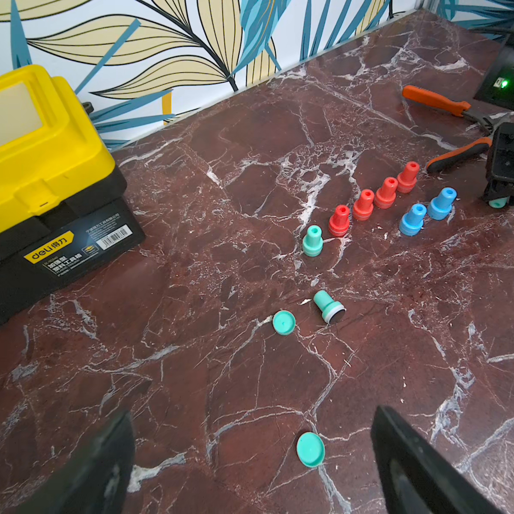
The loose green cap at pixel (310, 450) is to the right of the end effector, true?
Yes
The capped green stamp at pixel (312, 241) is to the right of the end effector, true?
Yes
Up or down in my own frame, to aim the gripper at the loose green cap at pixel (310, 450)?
Down
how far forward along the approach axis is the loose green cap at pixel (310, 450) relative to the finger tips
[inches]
4.3 inches
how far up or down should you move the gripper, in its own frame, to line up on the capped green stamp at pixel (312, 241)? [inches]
2.4 inches down
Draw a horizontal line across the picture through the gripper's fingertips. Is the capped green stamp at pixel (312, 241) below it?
No
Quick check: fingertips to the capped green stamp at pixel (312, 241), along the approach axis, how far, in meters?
0.271 meters
